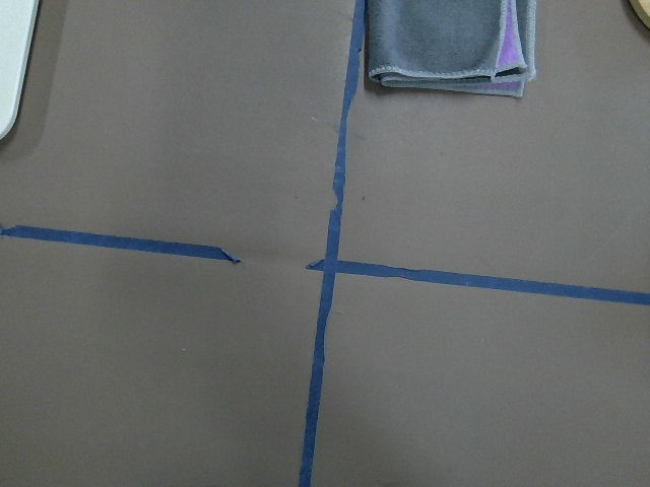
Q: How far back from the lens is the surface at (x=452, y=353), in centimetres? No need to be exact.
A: 38
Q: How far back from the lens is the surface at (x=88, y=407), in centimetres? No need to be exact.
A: 37
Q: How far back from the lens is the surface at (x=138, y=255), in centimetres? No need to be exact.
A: 38
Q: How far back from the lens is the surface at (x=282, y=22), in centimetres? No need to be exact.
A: 38
